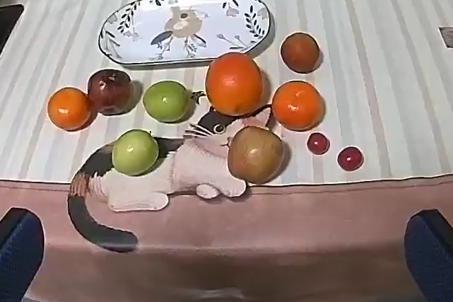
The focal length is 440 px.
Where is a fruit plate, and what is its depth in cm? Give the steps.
Position in the image: (196, 26)
Edge pixels: (98, 36), (271, 22)
Size in pixels = √((271 − 98)² + (36 − 22)²) = 174 px
Actual size ≈ 27.8 cm
Distance from the camera = focal length × actual size / size in pixels = 440 × 27.8 / 174 = 70.3 cm
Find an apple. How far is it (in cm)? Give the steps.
Position in the image: (110, 87)
Edge pixels: (87, 92), (132, 92)
Size in pixels = 132 − 87 = 45 px
Actual size ≈ 6.3 cm
Distance from the camera = focal length × actual size / size in pixels = 440 × 6.3 / 45 = 61.6 cm
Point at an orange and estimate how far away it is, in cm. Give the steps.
Position in the image: (298, 106)
Edge pixels: (272, 105), (324, 105)
Size in pixels = 324 − 272 = 52 px
Actual size ≈ 6.6 cm
Distance from the camera = focal length × actual size / size in pixels = 440 × 6.6 / 52 = 55.8 cm
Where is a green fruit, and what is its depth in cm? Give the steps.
Position in the image: (138, 151)
Edge pixels: (112, 152), (158, 152)
Size in pixels = 158 − 112 = 46 px
Actual size ≈ 5.7 cm
Distance from the camera = focal length × actual size / size in pixels = 440 × 5.7 / 46 = 54.5 cm
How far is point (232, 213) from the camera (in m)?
0.493
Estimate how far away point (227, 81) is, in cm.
55.5
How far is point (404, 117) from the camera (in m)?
0.550
